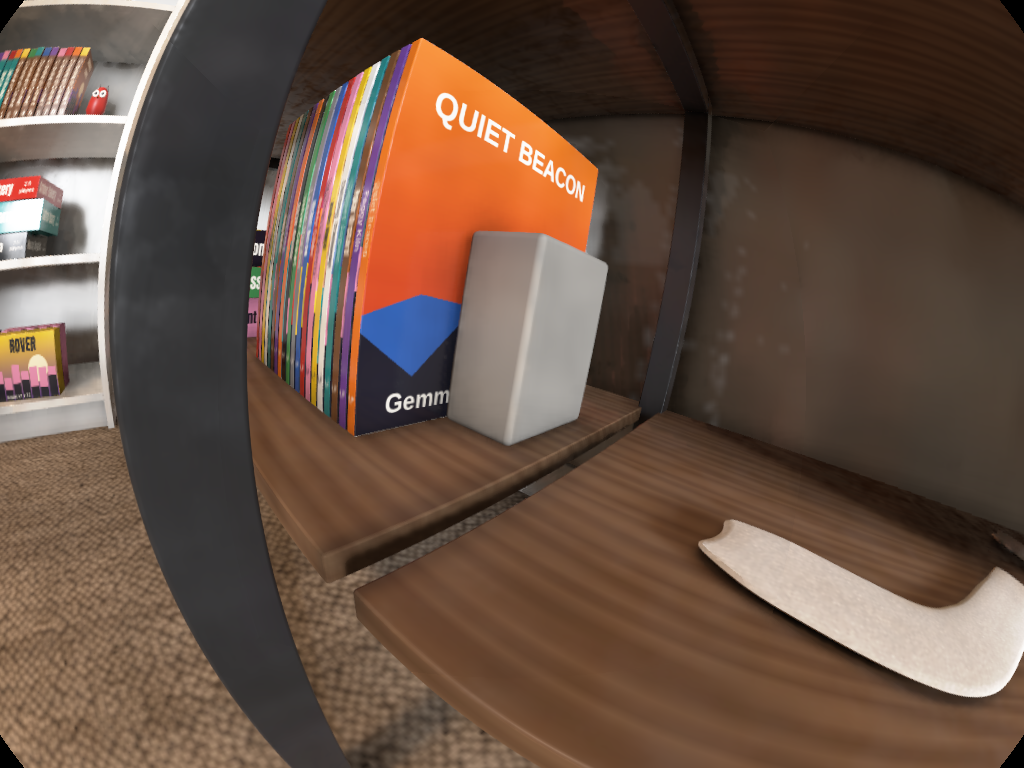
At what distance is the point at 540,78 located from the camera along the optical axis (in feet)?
1.47

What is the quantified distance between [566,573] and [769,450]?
38.1 cm

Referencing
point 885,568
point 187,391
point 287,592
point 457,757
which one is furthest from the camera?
point 287,592

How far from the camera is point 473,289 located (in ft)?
0.99

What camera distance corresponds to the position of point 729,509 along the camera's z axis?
0.24 metres

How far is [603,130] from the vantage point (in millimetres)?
544

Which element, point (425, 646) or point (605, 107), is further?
point (605, 107)

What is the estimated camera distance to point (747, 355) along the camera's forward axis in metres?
0.46

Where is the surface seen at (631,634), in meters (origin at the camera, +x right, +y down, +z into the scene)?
(0.049, 0.104, 0.125)

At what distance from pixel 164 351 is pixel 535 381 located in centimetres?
26.3

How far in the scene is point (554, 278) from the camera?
11.13 inches

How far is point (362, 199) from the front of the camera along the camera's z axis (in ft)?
0.77

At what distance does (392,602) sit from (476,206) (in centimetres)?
29.5

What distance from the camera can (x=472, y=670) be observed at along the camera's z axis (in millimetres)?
102

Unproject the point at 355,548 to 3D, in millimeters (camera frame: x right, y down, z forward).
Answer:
(-74, 78, 156)

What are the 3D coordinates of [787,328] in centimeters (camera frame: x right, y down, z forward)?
(38.7, -7.8, 42.3)

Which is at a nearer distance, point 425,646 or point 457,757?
point 425,646

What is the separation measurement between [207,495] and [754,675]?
0.659 ft

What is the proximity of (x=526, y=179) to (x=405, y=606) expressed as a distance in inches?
14.36

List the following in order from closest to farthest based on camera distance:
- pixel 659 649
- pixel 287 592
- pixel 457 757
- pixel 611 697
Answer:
1. pixel 611 697
2. pixel 659 649
3. pixel 457 757
4. pixel 287 592

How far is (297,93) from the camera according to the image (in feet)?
1.60

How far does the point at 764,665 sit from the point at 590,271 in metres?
0.32

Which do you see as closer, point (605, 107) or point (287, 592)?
point (287, 592)
